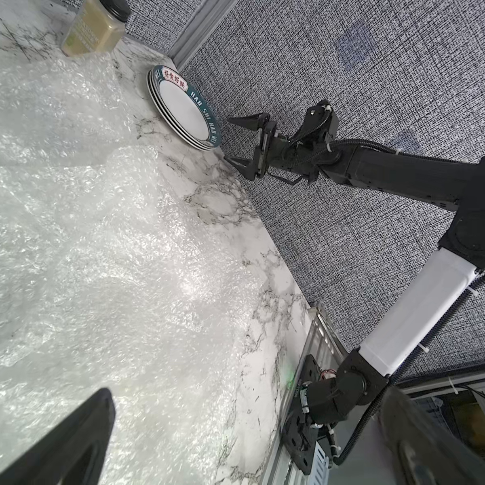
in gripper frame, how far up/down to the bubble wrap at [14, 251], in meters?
Down: 0.022 m.
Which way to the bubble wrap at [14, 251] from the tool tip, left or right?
Left.
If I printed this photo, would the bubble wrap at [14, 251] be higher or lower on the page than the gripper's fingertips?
Higher.
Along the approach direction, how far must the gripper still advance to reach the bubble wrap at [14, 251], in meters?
0.145 m.
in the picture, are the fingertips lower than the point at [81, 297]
Yes.
